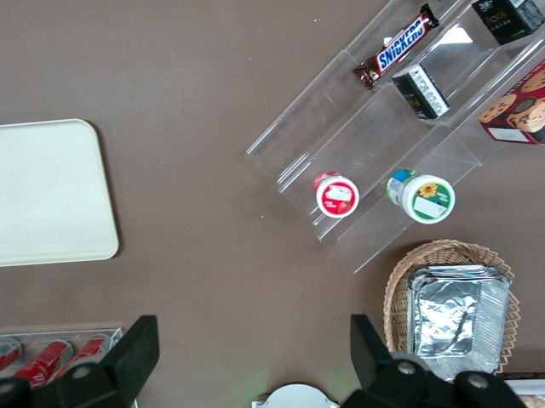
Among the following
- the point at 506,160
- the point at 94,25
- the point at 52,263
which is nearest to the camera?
the point at 94,25

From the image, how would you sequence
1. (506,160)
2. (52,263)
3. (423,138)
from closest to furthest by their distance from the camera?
(423,138), (506,160), (52,263)

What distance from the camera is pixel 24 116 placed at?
579 mm

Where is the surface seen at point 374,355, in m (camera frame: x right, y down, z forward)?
(0.032, 0.049, 0.105)

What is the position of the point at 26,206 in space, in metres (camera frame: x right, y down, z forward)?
(-0.475, 0.005, 0.618)

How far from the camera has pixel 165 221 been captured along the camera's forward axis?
621mm

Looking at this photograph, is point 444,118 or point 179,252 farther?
point 179,252

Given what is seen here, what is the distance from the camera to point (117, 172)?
23.66 inches

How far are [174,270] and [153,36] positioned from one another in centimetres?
42.4

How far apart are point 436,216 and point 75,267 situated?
0.653 m

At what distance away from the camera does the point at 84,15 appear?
1.770 ft

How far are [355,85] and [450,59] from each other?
147 millimetres

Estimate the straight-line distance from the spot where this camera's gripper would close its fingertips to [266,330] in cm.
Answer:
55.6

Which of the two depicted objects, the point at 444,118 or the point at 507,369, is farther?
the point at 507,369

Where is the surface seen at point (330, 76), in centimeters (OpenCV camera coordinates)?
(9.2, -21.8, 55.4)

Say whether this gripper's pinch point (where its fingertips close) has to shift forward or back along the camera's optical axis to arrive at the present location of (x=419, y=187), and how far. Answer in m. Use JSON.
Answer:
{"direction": "forward", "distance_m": 0.209}

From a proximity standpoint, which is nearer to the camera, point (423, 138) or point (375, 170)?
point (423, 138)

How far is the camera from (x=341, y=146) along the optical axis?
0.581 meters

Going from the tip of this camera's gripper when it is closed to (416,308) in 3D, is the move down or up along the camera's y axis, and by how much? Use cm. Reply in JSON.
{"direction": "down", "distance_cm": 13.1}

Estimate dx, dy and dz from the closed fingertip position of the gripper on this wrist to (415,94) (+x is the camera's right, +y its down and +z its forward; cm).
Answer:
(19.3, -19.9, 27.7)

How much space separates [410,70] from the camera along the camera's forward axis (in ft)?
1.372

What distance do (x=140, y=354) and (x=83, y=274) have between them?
63.2 centimetres

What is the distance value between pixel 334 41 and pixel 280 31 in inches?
3.55

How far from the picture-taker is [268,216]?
2.016 ft

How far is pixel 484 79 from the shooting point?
475 mm

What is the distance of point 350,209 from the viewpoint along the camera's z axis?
1.429 ft

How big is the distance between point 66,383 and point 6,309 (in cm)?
78.3
